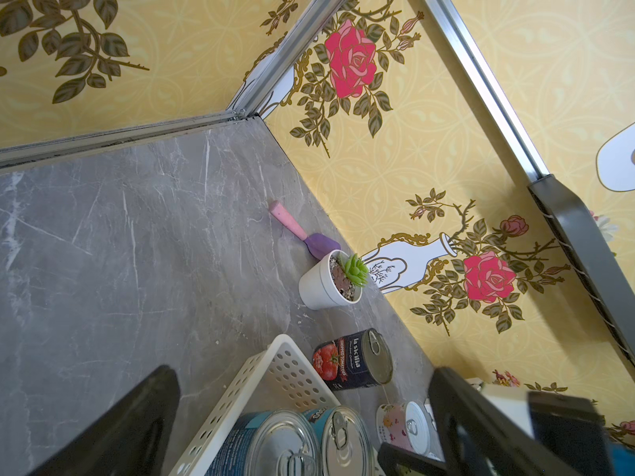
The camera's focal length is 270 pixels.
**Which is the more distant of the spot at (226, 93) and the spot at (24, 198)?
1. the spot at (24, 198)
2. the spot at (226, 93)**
2.

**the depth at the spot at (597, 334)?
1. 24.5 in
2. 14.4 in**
1.

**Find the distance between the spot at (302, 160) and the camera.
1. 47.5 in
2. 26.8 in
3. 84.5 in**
2.

